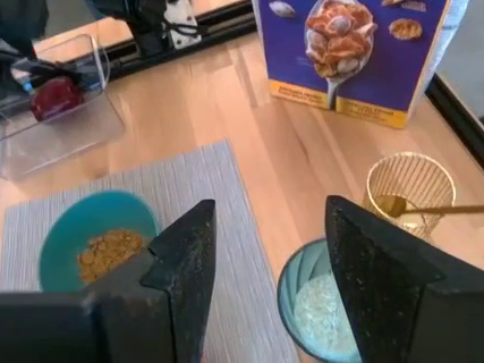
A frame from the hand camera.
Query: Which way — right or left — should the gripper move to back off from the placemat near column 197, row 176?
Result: Right.
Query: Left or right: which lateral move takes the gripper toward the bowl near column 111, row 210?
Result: Left.
